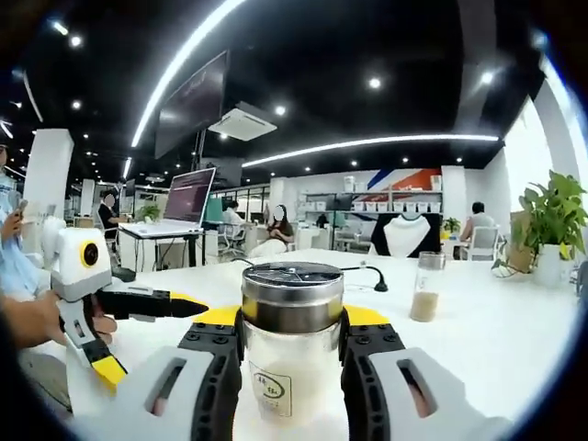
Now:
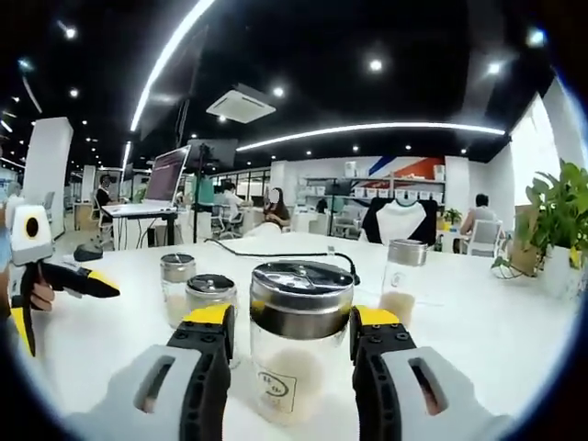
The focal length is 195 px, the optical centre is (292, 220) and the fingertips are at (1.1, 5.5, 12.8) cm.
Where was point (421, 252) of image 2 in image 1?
[444, 261]
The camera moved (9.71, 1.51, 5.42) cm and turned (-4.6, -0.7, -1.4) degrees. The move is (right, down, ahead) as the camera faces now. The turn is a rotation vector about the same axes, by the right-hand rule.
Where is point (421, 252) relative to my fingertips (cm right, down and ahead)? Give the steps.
Match in image 1: (444, 261)
Lens distortion: too large to triangulate
Estimated depth ≈ 19.2 cm
Right of the camera ≈ 15.3 cm
Down from the camera ≈ 3.8 cm
From the fingertips = (right, down, depth) - fingertips = (15.3, 3.8, 19.2) - (1.1, 5.5, 12.8) = (14.2, -1.7, 6.4) cm
Between the fingers? no
